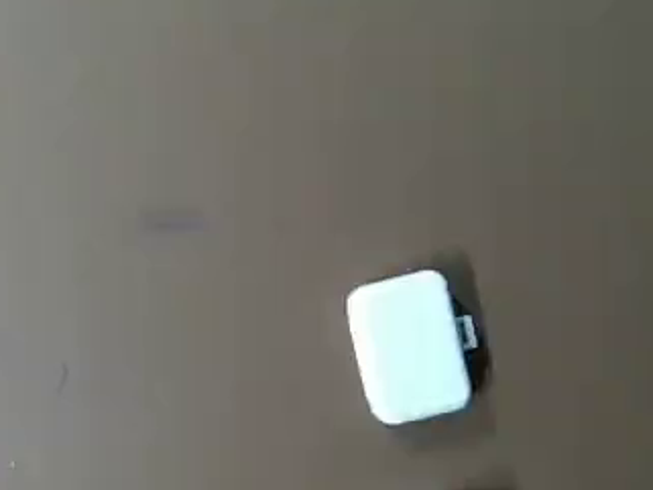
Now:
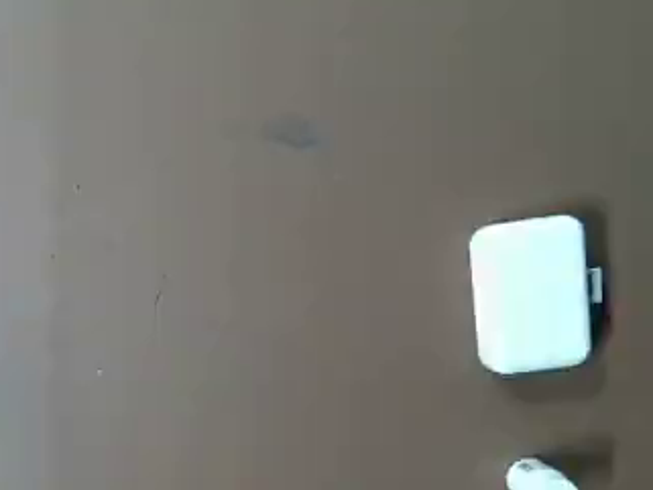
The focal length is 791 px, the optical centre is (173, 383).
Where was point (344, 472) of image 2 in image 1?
out of view
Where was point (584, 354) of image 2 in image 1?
[466, 398]
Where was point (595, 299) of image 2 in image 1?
[469, 346]
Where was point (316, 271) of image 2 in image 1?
[206, 347]
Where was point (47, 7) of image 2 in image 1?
out of view
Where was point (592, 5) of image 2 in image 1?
[426, 80]
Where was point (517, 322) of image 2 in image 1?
[400, 374]
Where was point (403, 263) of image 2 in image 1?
[287, 331]
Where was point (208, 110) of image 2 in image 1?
[87, 210]
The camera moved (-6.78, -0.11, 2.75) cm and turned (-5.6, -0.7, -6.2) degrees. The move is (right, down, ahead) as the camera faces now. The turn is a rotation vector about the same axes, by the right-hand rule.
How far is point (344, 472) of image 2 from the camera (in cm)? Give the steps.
In image 1: out of view, so can't triangulate
Depth by eye ≈ 61.6 cm
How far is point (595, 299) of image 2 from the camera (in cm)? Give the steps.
In image 1: (469, 346)
Lens distortion: small
With the camera's turn undone = (469, 346) rotated by (5.6, 0.7, 6.2) degrees = (489, 301)
Shift in x = 489 - 595 = -106 px
Pixels from centre = 489 - 173 = 316 px
Depth = (focal length × move right - pixels from centre × move ahead) / shift = (791 × (-6.78) - 316 × 2.75) / (-106) = (-5362.98 - 869) / (-106) = -6231.98 / (-106) = 58.8 cm
